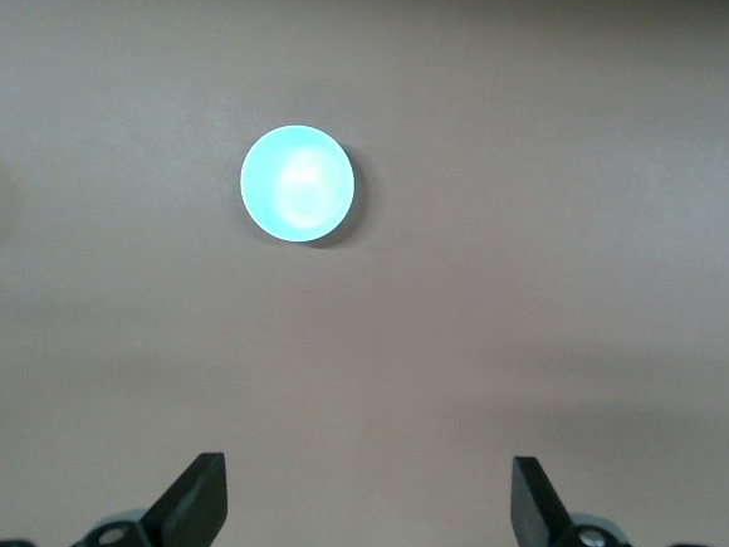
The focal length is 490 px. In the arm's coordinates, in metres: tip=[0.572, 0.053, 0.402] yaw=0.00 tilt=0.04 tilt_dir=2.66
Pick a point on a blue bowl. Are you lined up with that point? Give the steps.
Blue bowl: at (298, 182)
Where the gripper would land: (405, 307)
Error right in the image ≈ -0.118 m
Error up in the image ≈ 0.142 m
Image right, in the arm's axes = (cos(yaw), sin(yaw)) = (cos(0.00), sin(0.00)) = (1.000, 0.000)
Image up, in the arm's axes = (-sin(yaw), cos(yaw)) = (0.000, 1.000)
Move = error right × image right + error up × image up = -0.118 × (1.000, 0.000) + 0.142 × (0.000, 1.000) = (-0.118, 0.142) m
Goal = tip + move = (0.572, 0.053) + (-0.118, 0.142) = (0.454, 0.195) m
Distance to move = √((-0.118)² + 0.142²) = 0.185 m
Lined up (within 0.02 m)? 0.185 ≥ 0.02, so no
